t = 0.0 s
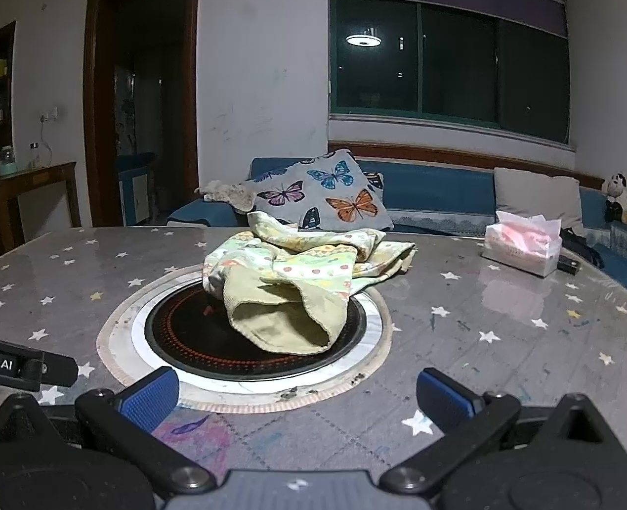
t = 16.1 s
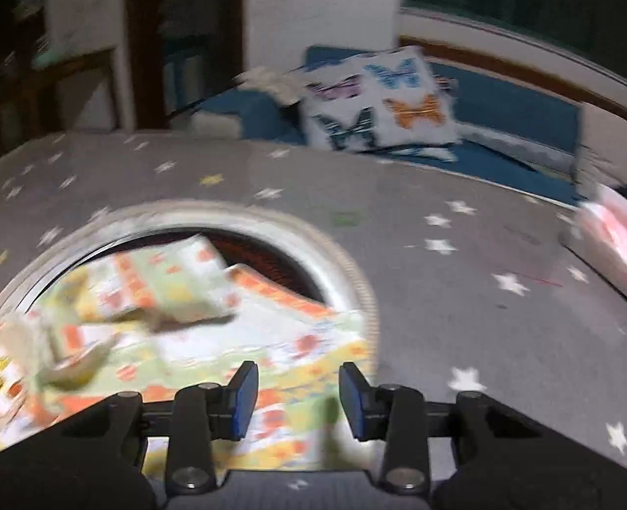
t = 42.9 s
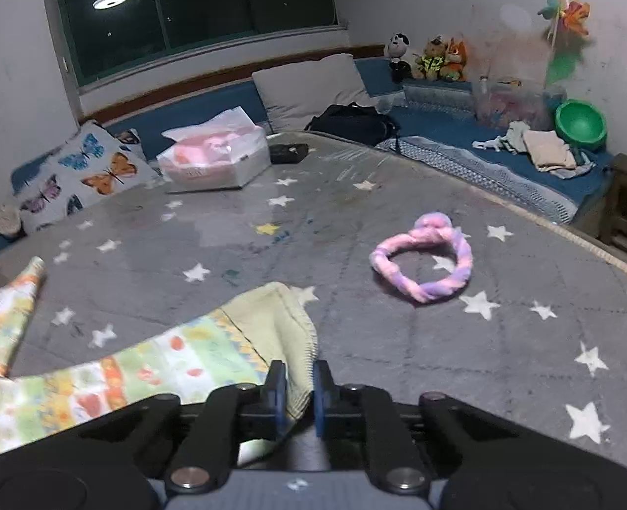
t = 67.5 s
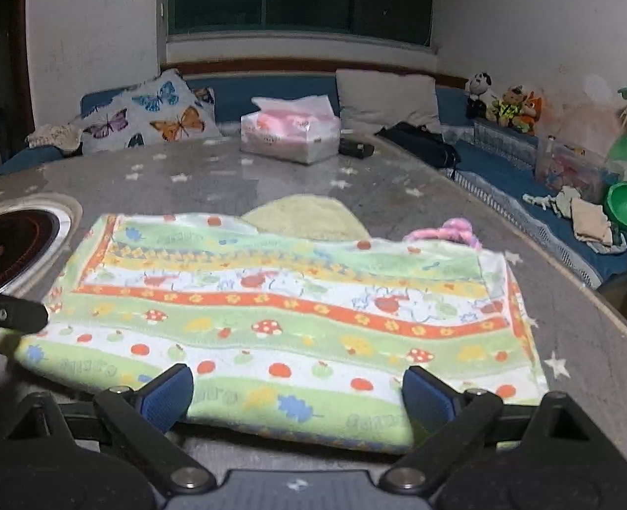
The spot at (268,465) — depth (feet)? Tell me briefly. Depth: 0.5 feet.
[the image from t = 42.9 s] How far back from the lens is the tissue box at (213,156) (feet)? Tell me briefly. Around 1.4 feet.
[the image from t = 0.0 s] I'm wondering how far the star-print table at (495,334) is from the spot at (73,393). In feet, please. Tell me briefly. approx 1.3 feet
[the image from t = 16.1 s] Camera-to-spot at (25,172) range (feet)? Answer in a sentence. Its depth is about 1.4 feet.
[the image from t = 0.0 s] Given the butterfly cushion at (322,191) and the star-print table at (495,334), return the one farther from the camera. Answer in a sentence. The farther one is the butterfly cushion.
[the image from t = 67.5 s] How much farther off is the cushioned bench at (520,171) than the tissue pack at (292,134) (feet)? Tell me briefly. Approximately 3.9 feet.
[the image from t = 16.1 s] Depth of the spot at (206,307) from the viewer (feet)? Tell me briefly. Around 0.7 feet.
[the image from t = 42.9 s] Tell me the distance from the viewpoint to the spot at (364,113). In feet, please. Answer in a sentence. The depth is 5.6 feet.
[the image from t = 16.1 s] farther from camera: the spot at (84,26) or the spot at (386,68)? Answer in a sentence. The spot at (84,26) is further away.
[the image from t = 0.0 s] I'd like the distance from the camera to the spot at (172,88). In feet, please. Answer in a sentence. It's roughly 11.7 feet from the lens.
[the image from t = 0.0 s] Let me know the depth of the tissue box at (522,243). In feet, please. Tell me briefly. Roughly 1.7 feet from the viewpoint.
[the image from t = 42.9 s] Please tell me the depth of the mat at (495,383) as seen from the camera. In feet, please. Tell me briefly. Somewhere near 0.5 feet.
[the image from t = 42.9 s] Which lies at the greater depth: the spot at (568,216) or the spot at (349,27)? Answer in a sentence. The spot at (349,27) is further.
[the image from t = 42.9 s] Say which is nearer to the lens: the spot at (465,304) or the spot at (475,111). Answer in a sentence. I'd say the spot at (465,304).
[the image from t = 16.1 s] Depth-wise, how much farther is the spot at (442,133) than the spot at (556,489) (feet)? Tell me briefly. Around 4.3 feet deeper.
